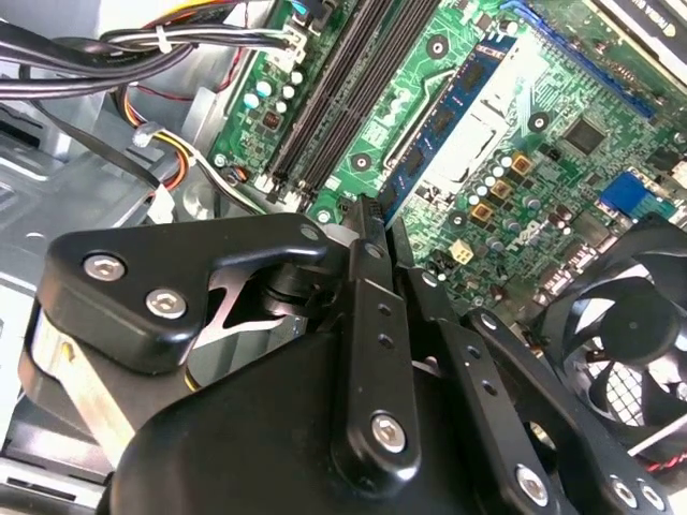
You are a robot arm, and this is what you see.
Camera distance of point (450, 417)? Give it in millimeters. 84 mm
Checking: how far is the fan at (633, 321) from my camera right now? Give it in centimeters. 20.2 cm
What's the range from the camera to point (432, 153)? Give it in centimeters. 15.5 cm
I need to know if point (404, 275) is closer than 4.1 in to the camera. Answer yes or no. No
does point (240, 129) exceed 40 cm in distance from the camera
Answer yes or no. No
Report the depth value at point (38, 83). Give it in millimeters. 161 mm
